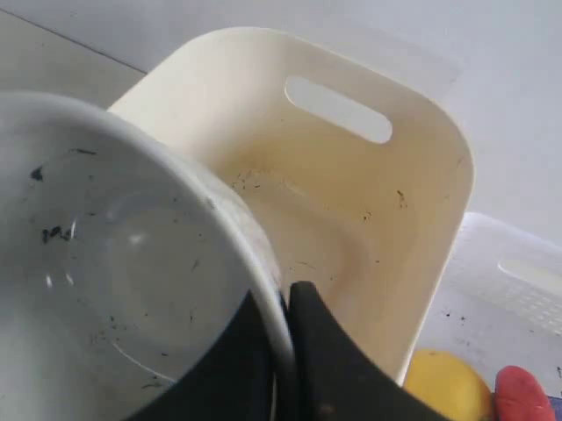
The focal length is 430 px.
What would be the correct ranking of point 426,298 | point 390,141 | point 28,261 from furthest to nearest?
point 390,141
point 426,298
point 28,261

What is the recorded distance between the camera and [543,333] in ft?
1.024

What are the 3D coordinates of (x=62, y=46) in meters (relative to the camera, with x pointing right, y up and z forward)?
(-0.214, 0.145, 0.433)

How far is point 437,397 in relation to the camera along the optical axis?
0.237 m

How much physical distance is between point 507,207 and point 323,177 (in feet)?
0.469

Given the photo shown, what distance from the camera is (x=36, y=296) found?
14.8 cm

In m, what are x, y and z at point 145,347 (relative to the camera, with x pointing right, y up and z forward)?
(-0.047, -0.054, 0.152)

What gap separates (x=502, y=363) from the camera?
30.2cm

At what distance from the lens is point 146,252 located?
153 millimetres

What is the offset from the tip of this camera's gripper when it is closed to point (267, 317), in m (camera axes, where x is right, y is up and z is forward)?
(-0.004, 0.007, -0.026)

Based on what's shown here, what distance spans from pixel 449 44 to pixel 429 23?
17 millimetres

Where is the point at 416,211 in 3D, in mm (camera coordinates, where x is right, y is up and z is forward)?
(86, -12, 270)

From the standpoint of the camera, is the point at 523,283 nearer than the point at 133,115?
No

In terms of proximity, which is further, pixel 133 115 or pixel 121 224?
pixel 133 115

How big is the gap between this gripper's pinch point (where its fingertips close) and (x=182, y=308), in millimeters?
47

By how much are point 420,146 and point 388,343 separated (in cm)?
11.3

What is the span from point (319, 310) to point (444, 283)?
26.0 centimetres

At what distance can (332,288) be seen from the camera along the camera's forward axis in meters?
0.321

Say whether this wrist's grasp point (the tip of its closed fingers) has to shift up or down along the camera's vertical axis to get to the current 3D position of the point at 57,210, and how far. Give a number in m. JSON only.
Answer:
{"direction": "up", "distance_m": 0.028}

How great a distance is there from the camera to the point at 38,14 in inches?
16.98

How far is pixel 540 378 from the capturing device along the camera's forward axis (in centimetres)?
29.8

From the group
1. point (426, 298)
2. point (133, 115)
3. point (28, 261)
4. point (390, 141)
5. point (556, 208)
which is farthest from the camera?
point (556, 208)

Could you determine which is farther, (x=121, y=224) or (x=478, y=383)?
(x=478, y=383)

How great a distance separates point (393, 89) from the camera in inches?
9.58

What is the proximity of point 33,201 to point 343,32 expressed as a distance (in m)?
0.215

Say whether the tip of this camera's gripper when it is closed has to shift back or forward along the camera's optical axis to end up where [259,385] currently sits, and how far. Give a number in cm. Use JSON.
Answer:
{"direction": "back", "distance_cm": 5.0}

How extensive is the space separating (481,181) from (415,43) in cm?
12.4
